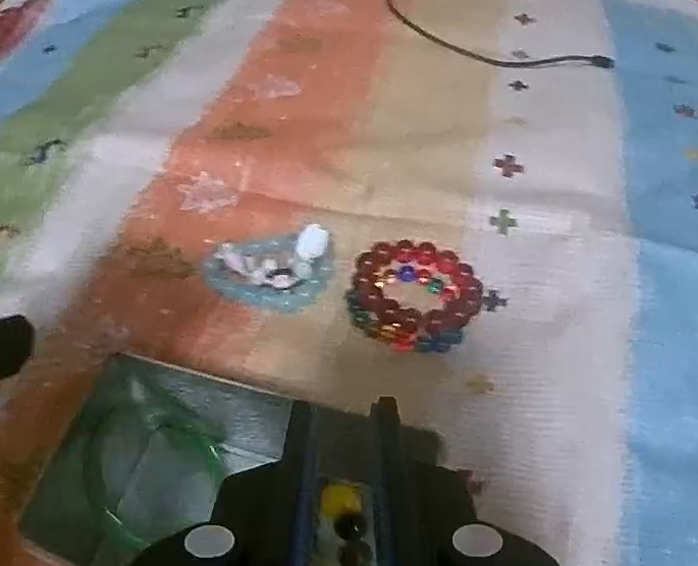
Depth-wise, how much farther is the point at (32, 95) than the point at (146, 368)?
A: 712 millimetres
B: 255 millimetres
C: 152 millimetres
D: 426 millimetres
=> B: 255 millimetres
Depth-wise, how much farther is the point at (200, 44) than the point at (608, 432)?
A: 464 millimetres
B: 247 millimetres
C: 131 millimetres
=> B: 247 millimetres
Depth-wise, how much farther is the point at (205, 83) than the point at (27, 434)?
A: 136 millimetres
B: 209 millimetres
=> B: 209 millimetres
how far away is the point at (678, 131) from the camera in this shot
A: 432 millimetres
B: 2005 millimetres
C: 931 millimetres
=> A: 432 millimetres
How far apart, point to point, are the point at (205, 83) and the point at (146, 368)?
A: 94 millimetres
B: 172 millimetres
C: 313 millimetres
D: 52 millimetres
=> C: 313 millimetres
